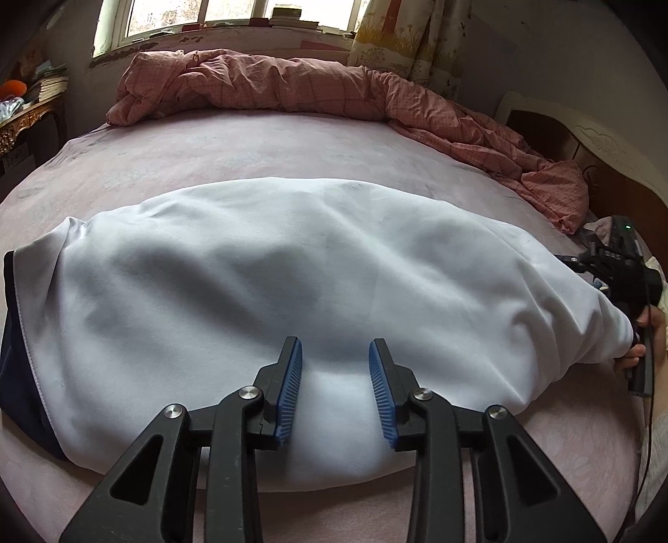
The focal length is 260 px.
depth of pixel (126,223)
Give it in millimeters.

130 millimeters.

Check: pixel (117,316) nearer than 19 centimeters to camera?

Yes.

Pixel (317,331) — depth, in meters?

Approximately 0.127 meters.

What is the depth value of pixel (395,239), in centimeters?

It's about 17.4 centimeters away.

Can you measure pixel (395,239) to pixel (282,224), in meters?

~0.077 meters

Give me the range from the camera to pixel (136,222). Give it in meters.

I'd estimate 0.135 meters.

